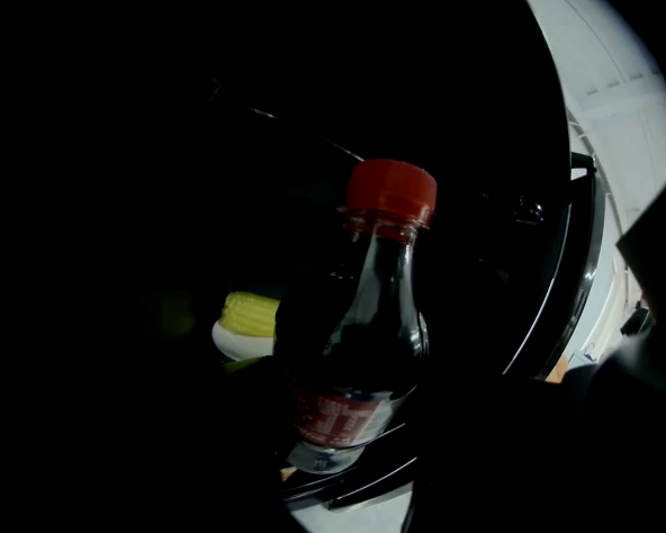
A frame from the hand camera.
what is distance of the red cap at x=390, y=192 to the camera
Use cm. 7.3
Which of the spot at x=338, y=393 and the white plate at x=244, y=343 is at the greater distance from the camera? white plate at x=244, y=343
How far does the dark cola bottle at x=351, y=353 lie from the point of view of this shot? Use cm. 7.0
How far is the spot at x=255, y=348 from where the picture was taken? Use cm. 17.3
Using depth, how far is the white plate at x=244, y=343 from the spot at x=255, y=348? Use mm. 14
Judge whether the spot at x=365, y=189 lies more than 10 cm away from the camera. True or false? False.
